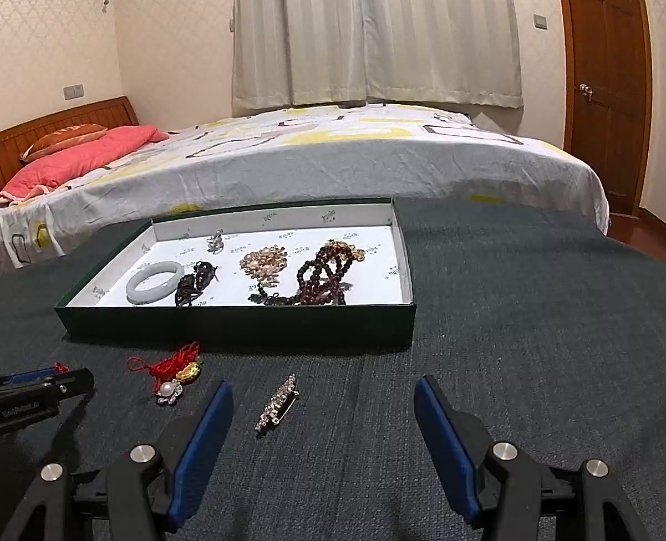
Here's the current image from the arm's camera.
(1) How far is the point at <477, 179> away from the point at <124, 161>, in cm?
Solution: Around 117.5 cm.
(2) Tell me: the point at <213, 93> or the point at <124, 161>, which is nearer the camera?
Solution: The point at <124, 161>.
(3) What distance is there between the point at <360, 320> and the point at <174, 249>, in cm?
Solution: Around 29.6 cm.
